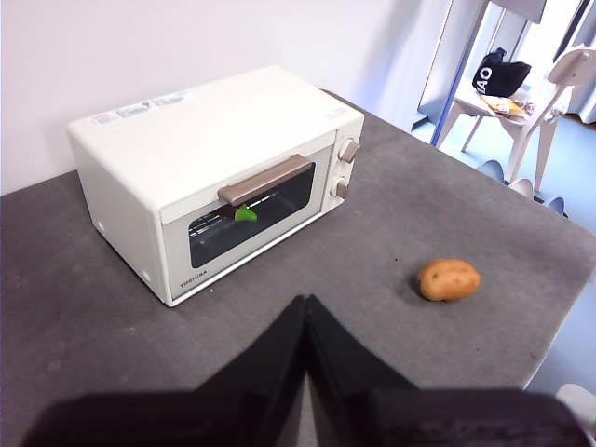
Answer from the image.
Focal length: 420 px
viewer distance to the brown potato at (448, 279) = 62.0 cm
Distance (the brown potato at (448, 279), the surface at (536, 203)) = 38.4 cm
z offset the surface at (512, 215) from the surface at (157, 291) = 27.2 cm
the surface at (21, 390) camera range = 48.5 cm
